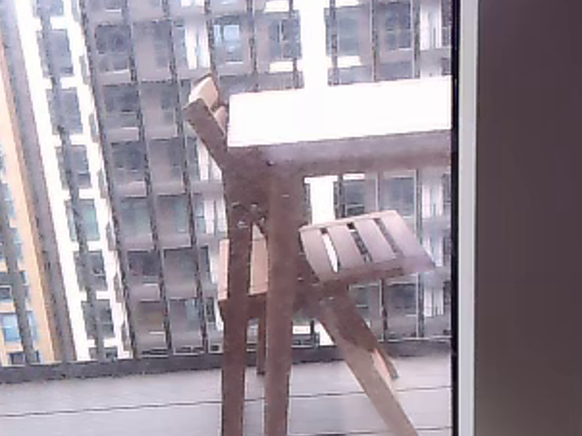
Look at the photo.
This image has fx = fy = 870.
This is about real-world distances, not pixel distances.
distance from point (x=473, y=70) to point (x=575, y=33): 7 cm.
camera-to-point (x=536, y=197) distance: 67 cm.
point (x=538, y=172) depth: 66 cm.
camera range to point (x=473, y=70): 64 cm.
estimated depth of point (x=502, y=186): 66 cm.
point (x=525, y=371) camera range: 70 cm.
